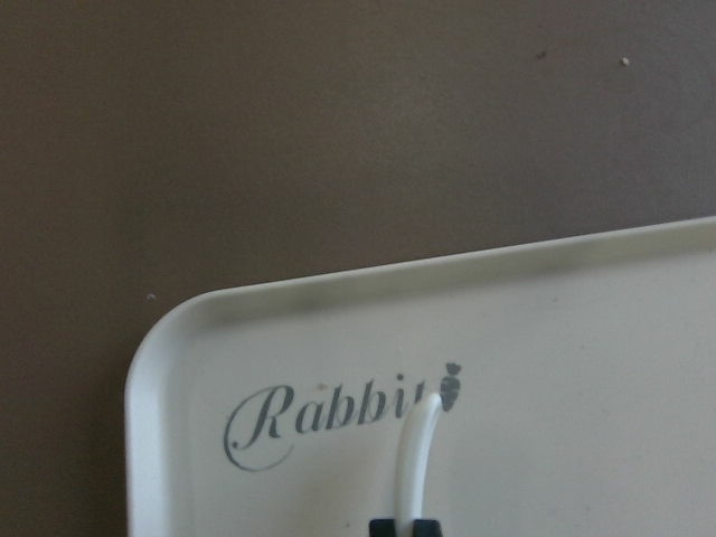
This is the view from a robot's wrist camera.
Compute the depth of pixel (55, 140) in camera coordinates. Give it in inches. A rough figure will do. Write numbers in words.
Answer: nine inches
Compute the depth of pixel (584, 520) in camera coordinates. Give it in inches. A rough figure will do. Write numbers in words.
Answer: seven inches
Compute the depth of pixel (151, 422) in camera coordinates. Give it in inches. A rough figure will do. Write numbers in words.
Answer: seven inches
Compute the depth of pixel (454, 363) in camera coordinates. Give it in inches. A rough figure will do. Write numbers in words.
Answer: seven inches
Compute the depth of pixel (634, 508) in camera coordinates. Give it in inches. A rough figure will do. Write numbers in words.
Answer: seven inches
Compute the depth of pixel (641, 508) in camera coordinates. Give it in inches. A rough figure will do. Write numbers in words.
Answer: seven inches
